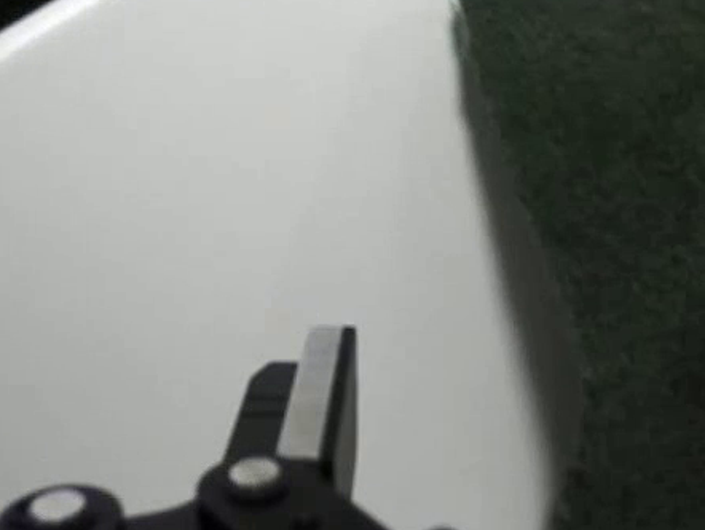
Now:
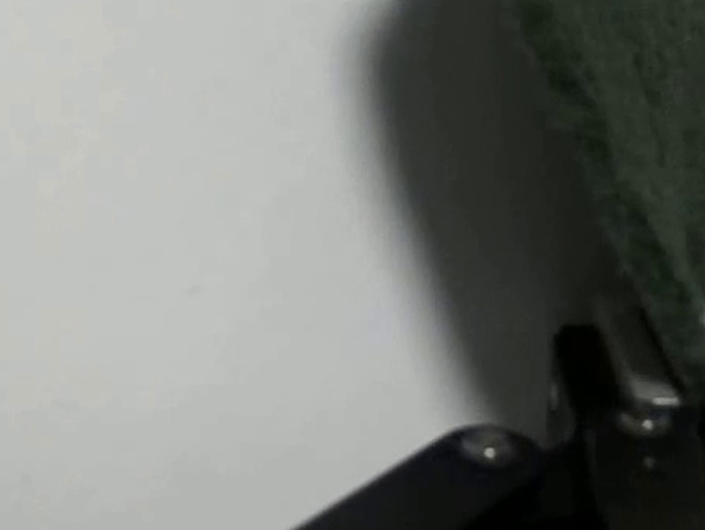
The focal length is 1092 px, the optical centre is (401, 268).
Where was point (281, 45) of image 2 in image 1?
[434, 154]
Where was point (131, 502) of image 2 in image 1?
hidden
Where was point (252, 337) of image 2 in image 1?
[405, 341]
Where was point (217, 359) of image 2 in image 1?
[382, 355]
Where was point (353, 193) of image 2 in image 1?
[479, 247]
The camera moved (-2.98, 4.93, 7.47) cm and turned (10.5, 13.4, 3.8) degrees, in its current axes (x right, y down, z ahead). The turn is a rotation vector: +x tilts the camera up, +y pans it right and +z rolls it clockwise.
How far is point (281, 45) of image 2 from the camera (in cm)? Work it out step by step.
Same point in image 1: (434, 154)
Lens distortion: small
Without the rotation = (434, 154) rotated by (-10.5, -13.4, -3.8) degrees = (174, 362)
Disparity in y = 362 - 45 = 317 px
Pixels from centre = 362 - 268 = 94 px
Depth = (focal length × move down - pixels from centre × move ahead) / disparity = (1092 × 4.93 - 94 × 7.47) / 317 = (5383.56 - 702.18) / 317 = 4681.38 / 317 = 14.8 cm
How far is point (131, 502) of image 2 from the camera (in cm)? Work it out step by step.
Same point in image 1: hidden, so can't triangulate
Estimated depth ≈ 13.2 cm
